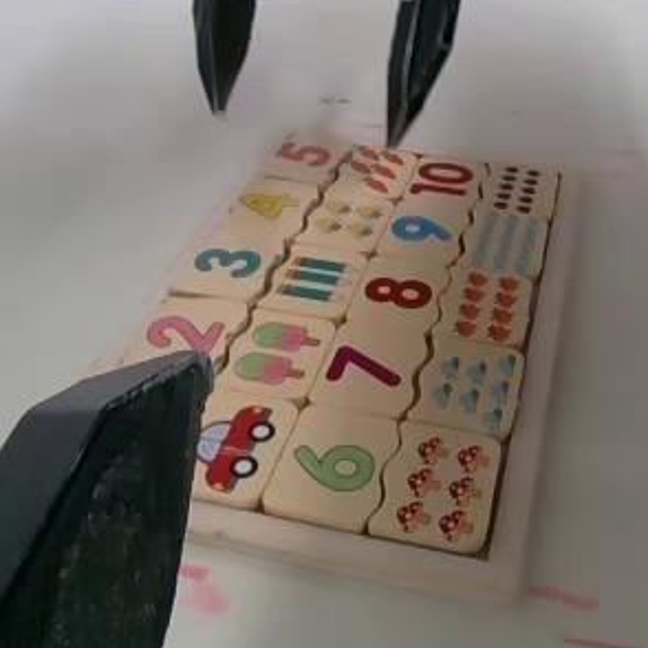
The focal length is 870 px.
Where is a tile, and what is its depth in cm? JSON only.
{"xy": [322, 483], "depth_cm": 21.8}
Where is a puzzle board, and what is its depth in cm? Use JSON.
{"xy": [371, 296], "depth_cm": 27.8}
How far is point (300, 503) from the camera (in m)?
0.213
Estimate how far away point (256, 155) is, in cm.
35.3
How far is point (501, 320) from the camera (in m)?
0.272
